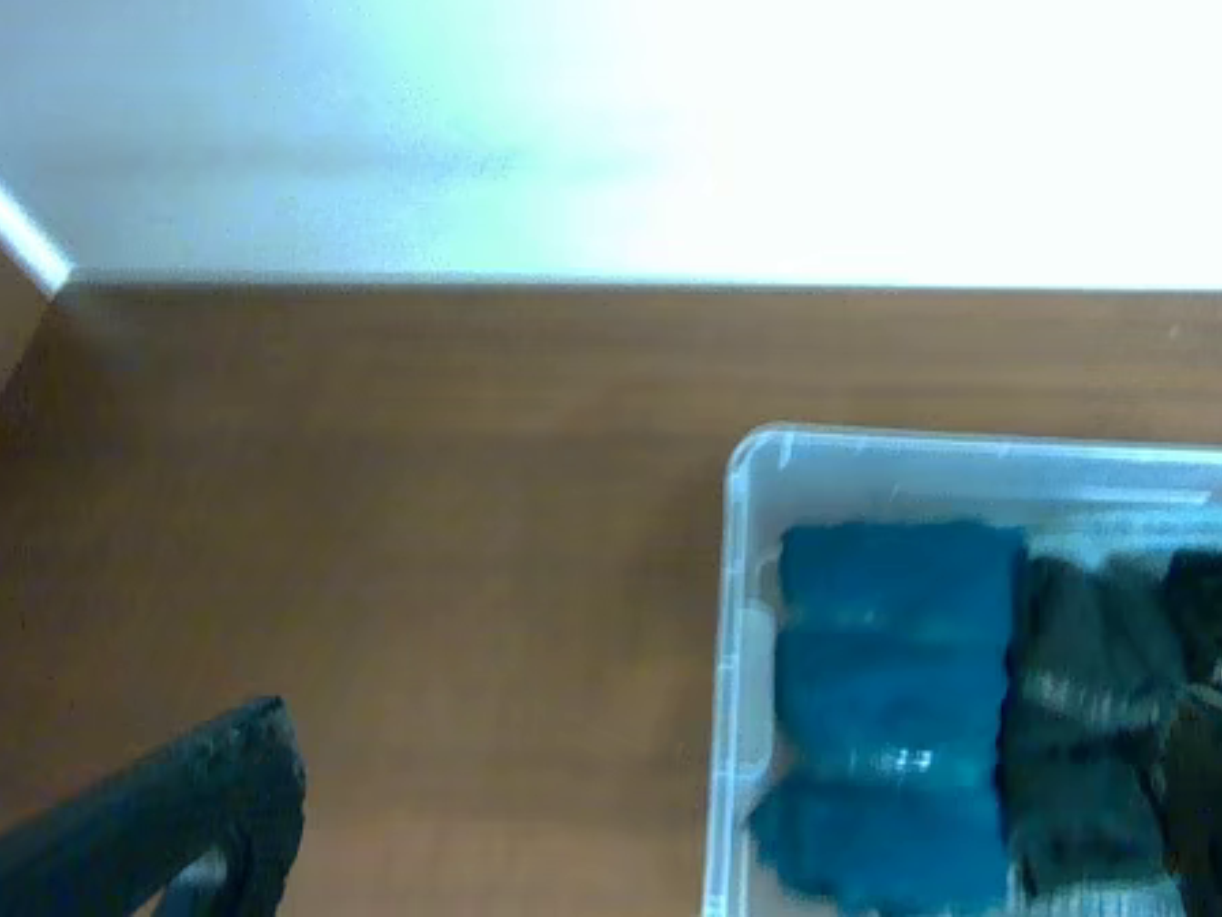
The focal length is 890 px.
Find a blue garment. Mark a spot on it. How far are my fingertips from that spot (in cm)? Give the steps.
Where the fingertips would meet: at (731, 741), depth ≈ 9.5 cm
Blue garment: at (912, 579), depth ≈ 46.7 cm
Ahead = object depth - fingertip depth = 46.7 - 9.5 = 37.2 cm
Right of the fingertips ≈ 9.2 cm
Down from the fingertips ≈ 4.6 cm
Straight-line distance = √(ahead² + right² + down²) = √(37.2² + 9.2² + 4.6²) = 38.6 cm
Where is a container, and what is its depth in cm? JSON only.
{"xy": [808, 470], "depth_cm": 52.5}
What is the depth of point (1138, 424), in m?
0.67
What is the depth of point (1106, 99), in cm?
59.2
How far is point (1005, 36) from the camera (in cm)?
55.5
